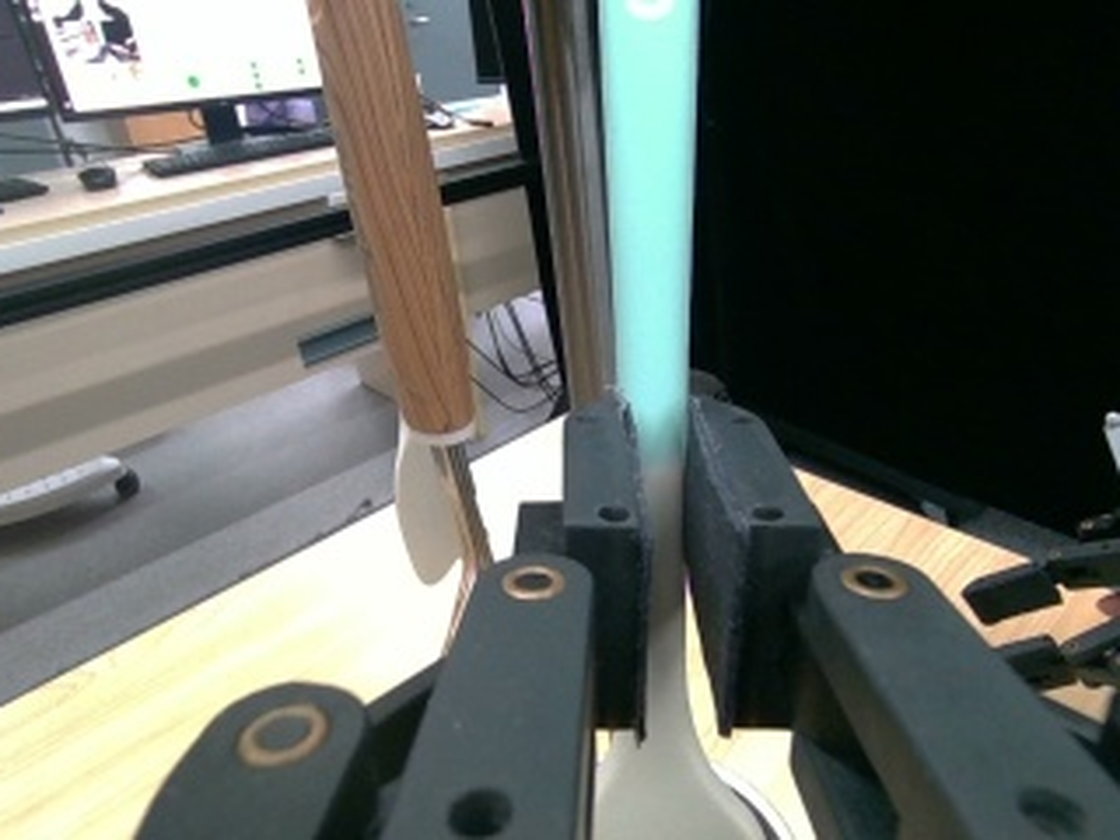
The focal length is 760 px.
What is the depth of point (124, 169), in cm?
149.8
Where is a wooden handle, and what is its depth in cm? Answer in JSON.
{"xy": [372, 99], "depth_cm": 14.0}
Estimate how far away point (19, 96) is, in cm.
141.2
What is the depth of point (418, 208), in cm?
15.3
